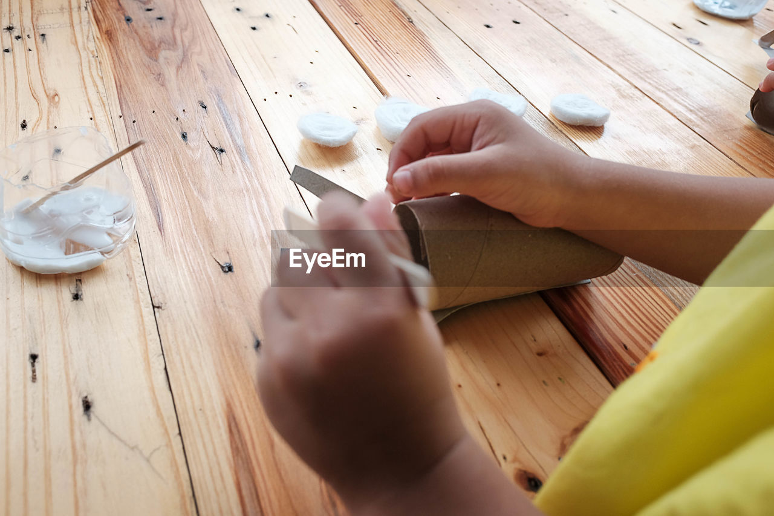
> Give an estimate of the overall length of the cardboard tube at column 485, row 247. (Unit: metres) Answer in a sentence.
Lengthwise, the cardboard tube at column 485, row 247 comes in at around 0.145 metres.
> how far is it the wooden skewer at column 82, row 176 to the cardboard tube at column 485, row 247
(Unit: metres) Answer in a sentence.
Going straight from the wooden skewer at column 82, row 176 to the cardboard tube at column 485, row 247 covers 0.182 metres.
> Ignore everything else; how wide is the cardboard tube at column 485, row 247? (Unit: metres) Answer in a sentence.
A grasp on the cardboard tube at column 485, row 247 requires a jaw opening of about 0.042 metres.
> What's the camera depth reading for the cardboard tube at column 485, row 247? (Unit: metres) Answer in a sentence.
In camera coordinates, the cardboard tube at column 485, row 247 has a depth of 0.348 metres.
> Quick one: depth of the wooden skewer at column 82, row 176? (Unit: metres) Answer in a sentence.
From the lens, the wooden skewer at column 82, row 176 is about 0.363 metres away.
